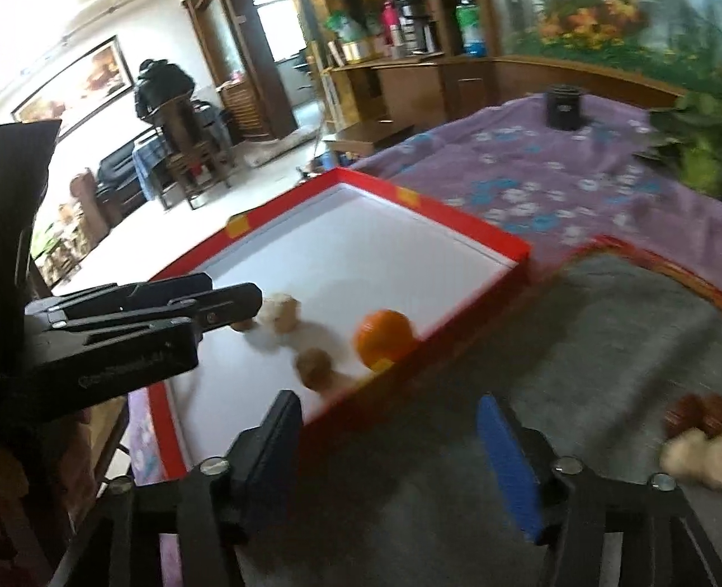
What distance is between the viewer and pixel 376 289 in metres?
0.251

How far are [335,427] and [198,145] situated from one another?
316.2 cm

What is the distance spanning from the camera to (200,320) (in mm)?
141

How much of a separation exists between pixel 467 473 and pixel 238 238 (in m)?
0.319

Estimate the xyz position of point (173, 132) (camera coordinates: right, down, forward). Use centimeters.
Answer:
(-158.1, -135.1, 234.8)

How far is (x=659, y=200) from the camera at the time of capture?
24.5 centimetres

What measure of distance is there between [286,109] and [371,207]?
3.682 meters

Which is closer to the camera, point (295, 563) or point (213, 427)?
point (295, 563)

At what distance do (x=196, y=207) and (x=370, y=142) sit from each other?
81.11 inches

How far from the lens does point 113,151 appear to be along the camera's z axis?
3.271 m

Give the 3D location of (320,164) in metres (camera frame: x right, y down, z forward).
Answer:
(-0.281, -0.864, 2.187)

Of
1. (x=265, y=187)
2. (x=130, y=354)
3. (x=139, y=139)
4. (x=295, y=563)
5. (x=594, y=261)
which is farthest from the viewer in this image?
(x=139, y=139)

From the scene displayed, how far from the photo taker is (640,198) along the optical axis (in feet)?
0.831

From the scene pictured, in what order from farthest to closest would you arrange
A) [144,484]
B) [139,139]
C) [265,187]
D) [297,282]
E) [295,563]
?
[139,139] → [265,187] → [297,282] → [144,484] → [295,563]

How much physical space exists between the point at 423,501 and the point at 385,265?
6.95 inches

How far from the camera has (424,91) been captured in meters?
1.378

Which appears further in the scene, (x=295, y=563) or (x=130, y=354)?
(x=295, y=563)

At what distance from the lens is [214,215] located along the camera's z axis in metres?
2.451

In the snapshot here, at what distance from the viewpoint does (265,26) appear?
3.014 metres

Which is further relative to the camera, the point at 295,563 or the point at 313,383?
the point at 313,383

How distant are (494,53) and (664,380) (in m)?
1.506

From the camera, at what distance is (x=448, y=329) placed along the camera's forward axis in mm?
182

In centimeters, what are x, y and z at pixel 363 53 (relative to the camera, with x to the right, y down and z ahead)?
(-1.4, -136.4, 161.5)
